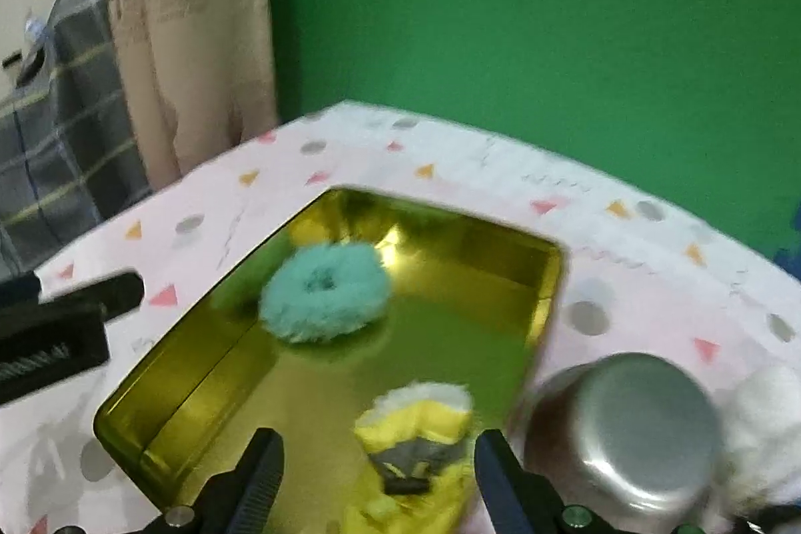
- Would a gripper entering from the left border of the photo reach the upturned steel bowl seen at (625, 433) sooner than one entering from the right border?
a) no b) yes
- a) no
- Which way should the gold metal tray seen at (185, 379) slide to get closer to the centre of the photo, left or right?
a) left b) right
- b) right
